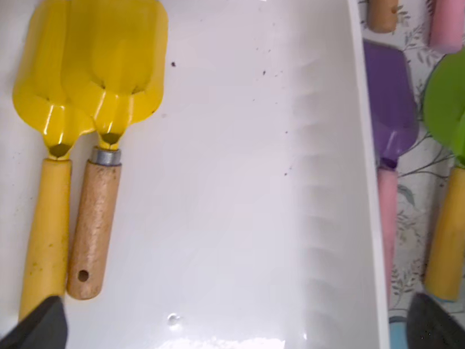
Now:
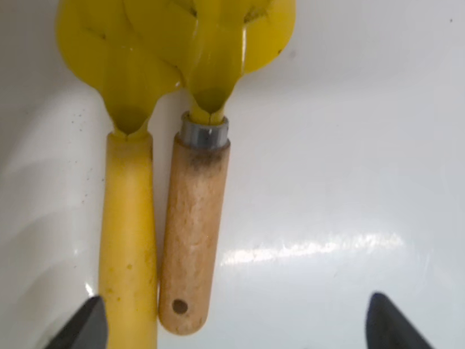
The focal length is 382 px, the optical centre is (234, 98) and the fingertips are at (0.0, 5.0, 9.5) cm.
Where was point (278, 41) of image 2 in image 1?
[152, 106]
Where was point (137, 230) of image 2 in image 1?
[58, 220]
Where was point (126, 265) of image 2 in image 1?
[48, 244]
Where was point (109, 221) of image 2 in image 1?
[39, 215]
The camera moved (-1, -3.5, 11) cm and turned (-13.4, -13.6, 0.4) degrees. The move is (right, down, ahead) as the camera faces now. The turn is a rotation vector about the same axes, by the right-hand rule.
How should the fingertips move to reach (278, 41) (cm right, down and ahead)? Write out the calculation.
In image 1: (152, 106)
Lens distortion: small
Corrected for the turn = (152, 106) rotated by (13.4, 13.6, -0.4) degrees = (243, 16)
Disparity in x = 243 - 278 = -35 px
Pixels from centre = 243 - 234 = 9 px
Depth = (focal length · move right - pixels from centre · move ahead) / disparity = (382 · (-1) - 9 · 11) / (-35) = (-382 - 99) / (-35) = -481 / (-35) = 13.7 cm
Right of the camera = (x - centre x) · depth / focal length = (278 - 234) · 13.7 / 382 = 1.6 cm
Down from the camera = (y - centre y) · depth / focal length = (41 - 98) · 13.7 / 382 = -2.0 cm
Offset = (right, down, depth) - fingertips = (1.6, -2.0, 13.7) - (0.0, 5.0, 9.5) = (1.6, -7.0, 4.2) cm
Would the fingertips close on that exact spot? no
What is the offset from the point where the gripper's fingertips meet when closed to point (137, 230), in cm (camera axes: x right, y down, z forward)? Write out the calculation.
In image 1: (58, 220)
Lens distortion: small
Corrected for the turn = (58, 220) rotated by (13.4, 13.6, -0.4) degrees = (165, 122)
Disparity in y = 122 - 230 = -108 px
Pixels from centre = 122 - 98 = 24 px
Depth = (focal length · move down - pixels from centre · move ahead) / disparity = (382 · (-3.5) - 24 · 11) / (-108) = (-1337 - 264) / (-108) = -1601 / (-108) = 14.8 cm
Right of the camera ≈ -3.8 cm
Down from the camera ≈ 4.8 cm
Offset = (right, down, depth) - fingertips = (-3.8, 4.8, 14.8) - (0.0, 5.0, 9.5) = (-3.8, -0.2, 5.3) cm
Would the fingertips close on that exact spot? no
